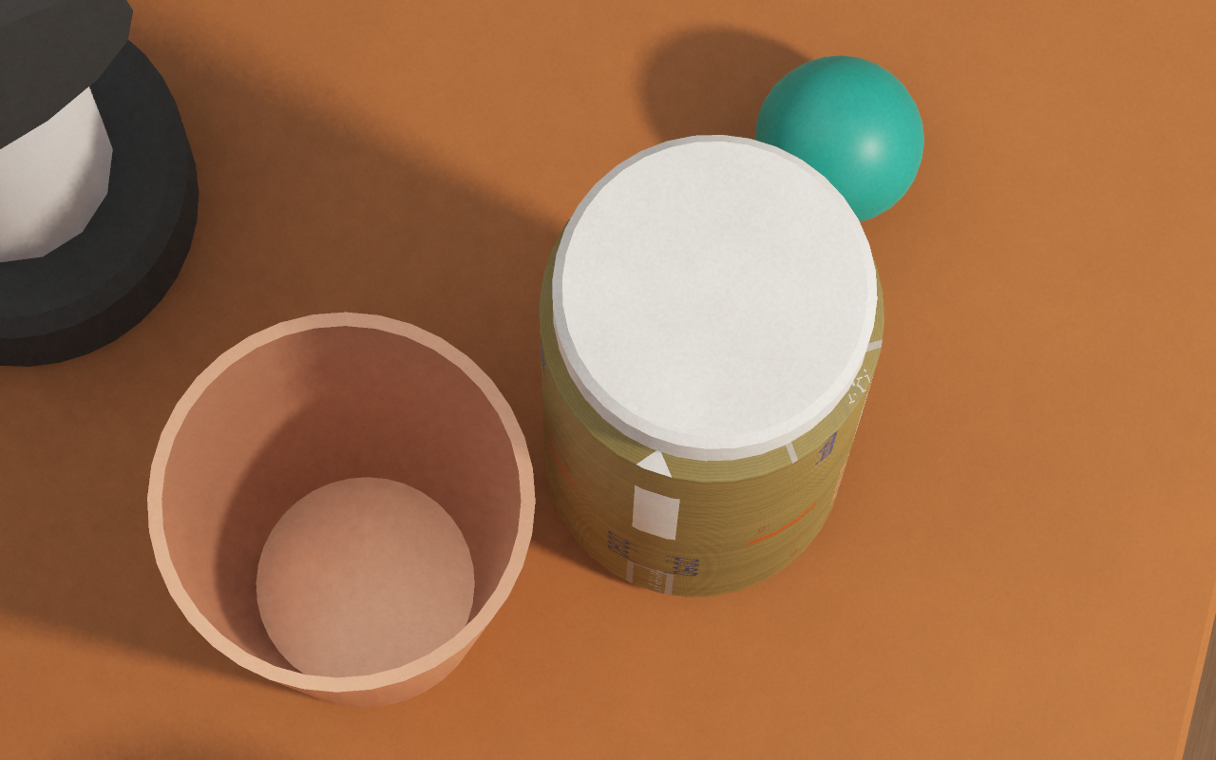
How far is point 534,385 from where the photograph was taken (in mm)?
938

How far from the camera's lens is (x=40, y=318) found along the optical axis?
2.971 feet

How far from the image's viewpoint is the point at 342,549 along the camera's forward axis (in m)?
0.92

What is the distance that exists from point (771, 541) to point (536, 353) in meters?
0.09

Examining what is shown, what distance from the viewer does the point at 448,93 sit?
95.4 centimetres

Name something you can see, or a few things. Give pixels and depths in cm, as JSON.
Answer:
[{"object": "ball", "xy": [847, 128], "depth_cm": 91.2}]

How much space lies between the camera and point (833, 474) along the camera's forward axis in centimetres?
85.6

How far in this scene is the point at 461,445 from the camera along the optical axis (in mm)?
877

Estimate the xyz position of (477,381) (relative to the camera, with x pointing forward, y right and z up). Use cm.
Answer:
(83.5, -2.8, 0.0)

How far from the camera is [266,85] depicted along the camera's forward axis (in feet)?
3.13

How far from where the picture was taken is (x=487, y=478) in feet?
2.86

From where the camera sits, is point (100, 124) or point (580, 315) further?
point (100, 124)

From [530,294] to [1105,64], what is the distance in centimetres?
15.0

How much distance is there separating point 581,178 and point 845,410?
170 millimetres

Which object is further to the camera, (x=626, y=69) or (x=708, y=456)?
(x=626, y=69)

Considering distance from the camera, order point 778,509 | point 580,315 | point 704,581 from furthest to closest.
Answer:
point 704,581, point 778,509, point 580,315

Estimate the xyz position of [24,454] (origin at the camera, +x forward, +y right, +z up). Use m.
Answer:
(0.933, -0.137, -0.018)

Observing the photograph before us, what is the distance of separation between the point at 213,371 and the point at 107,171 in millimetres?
93
